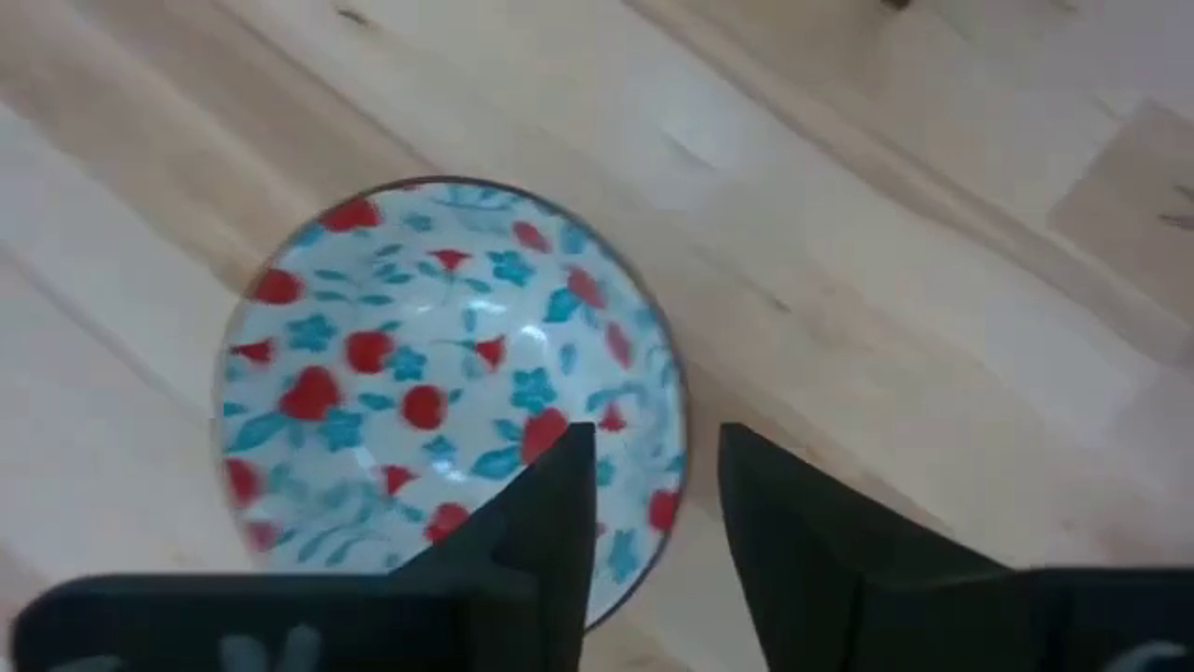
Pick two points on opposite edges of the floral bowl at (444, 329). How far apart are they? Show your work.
True size ≈ 11.6 cm
Edges: (228, 349), (686, 428)
Apparent size = sqrt((686 - 228)^2 + (428 - 349)^2) = 465 px
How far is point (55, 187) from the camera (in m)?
0.221
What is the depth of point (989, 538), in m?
0.181
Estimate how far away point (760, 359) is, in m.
0.189
